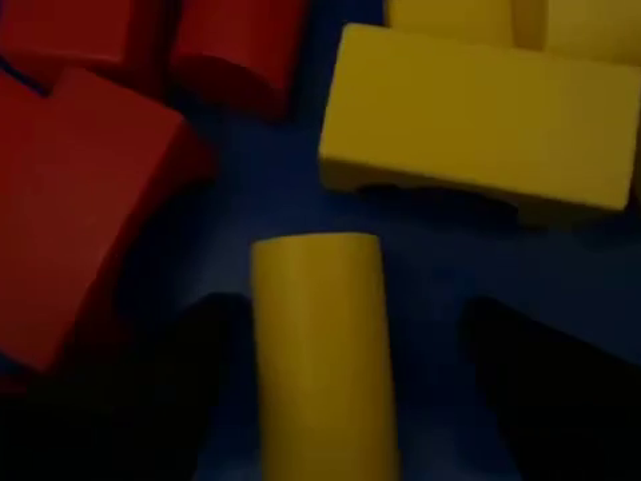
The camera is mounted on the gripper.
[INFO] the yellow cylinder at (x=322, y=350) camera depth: 8 cm
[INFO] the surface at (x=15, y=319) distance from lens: 8 cm
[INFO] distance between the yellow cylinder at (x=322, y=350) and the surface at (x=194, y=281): 5 cm
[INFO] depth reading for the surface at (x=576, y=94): 8 cm
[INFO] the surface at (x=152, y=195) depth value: 9 cm
